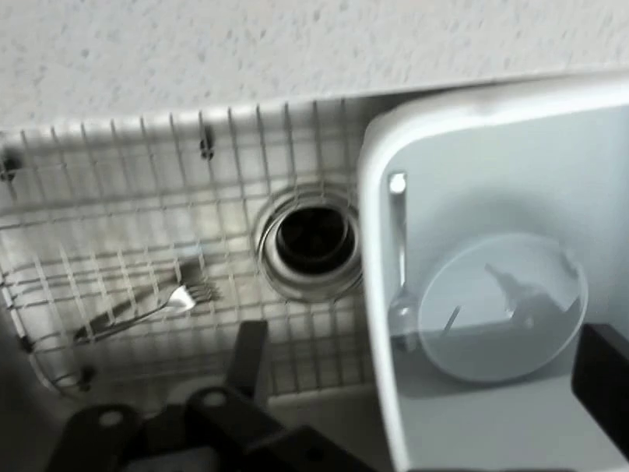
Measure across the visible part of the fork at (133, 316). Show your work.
Physical size ≈ 17.1 cm
Edges: (74, 339), (216, 286)
Size in pixels = √((216 − 74)² + (339 − 286)²) = 152 px
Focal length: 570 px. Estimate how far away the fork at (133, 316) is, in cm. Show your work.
Depth = focal length × physical size / size in pixels = 570 × 17.1 / 152 = 64.1 cm
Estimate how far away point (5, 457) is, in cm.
58.1
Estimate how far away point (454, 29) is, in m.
0.319
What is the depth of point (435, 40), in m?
0.321
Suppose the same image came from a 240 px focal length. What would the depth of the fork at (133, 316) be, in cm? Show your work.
Depth = focal length × physical size / size in pixels = 240 × 17.1 / 152 = 27.0 cm
